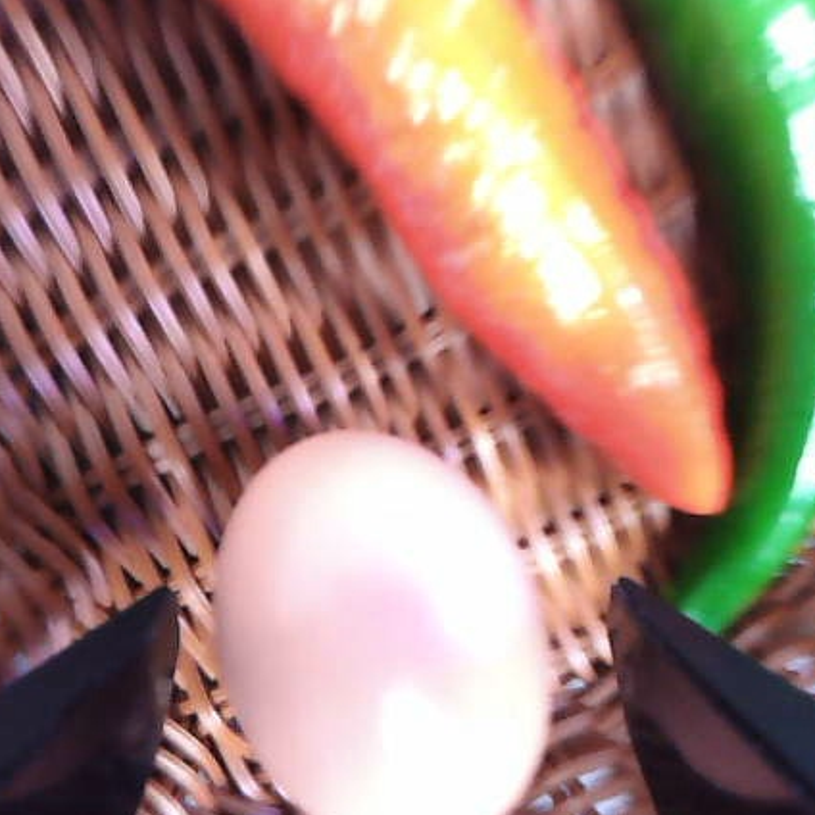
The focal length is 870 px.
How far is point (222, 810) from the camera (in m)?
0.153
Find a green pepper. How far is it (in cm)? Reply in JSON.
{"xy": [787, 225], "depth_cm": 12.0}
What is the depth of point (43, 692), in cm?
9.2
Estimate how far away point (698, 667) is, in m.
0.098
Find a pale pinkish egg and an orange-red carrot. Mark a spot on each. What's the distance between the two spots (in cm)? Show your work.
Pale pinkish egg: at (383, 639), depth: about 11.2 cm
Orange-red carrot: at (479, 204), depth: about 11.2 cm
Gap across the image: about 5.7 cm
Depth gap = 11.2 - 11.2 = 0.0 cm
Straight-line distance = sqrt(gap across the image^2 + depth gap^2) = sqrt(5.7^2 + 0.0^2) = 5.7 cm
